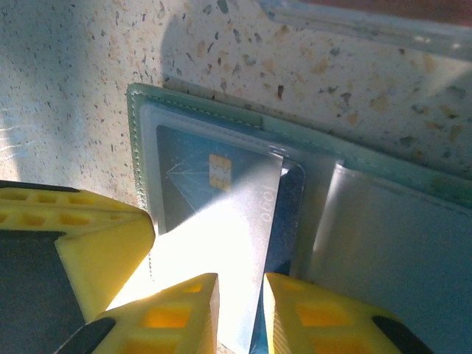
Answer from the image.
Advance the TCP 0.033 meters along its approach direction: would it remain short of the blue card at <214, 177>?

no

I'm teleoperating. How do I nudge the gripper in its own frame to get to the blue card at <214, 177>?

0.009 meters left; 0.032 meters up; 0.016 meters forward

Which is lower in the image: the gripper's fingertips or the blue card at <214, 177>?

the gripper's fingertips

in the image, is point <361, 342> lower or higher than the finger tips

lower

